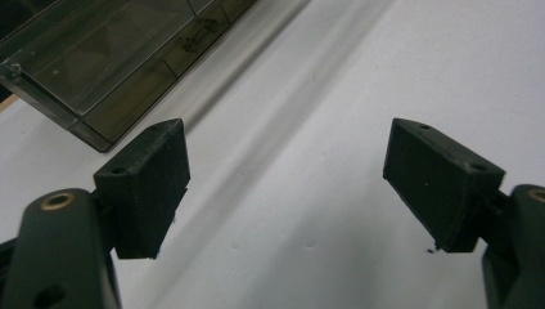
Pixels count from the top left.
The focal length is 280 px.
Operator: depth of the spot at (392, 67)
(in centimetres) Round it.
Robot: about 17 cm
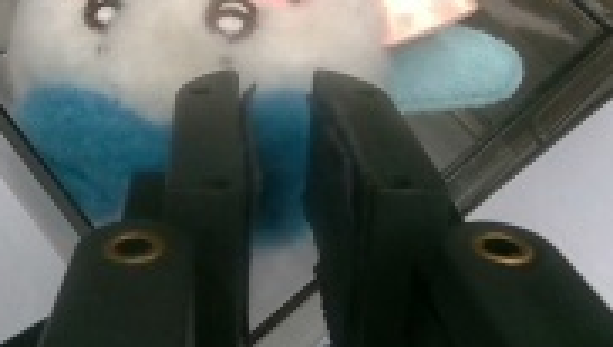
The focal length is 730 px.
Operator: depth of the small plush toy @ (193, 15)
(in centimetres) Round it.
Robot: about 9 cm
